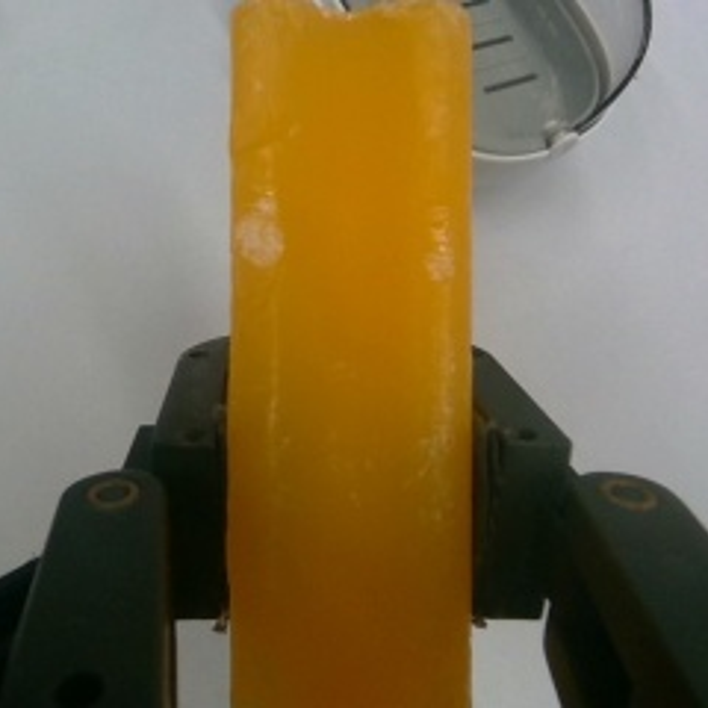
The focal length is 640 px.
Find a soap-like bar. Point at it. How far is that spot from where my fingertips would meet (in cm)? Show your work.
Where the fingertips would meet: pixel (326, 390), depth: about 11.2 cm
Soap-like bar: pixel (349, 423), depth: about 7.8 cm
Forward = object depth - fingertip depth = 7.8 - 11.2 = -3.4 cm
Right of the fingertips: about 0.0 cm
Down from the fingertips: about 0.2 cm
Distance = sqrt(forward^2 + right^2 + down^2) = sqrt((-3.4)^2 + 0.0^2 + 0.2^2) = 3.4 cm
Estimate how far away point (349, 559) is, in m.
0.078
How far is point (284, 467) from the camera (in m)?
0.079
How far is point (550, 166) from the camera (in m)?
0.241
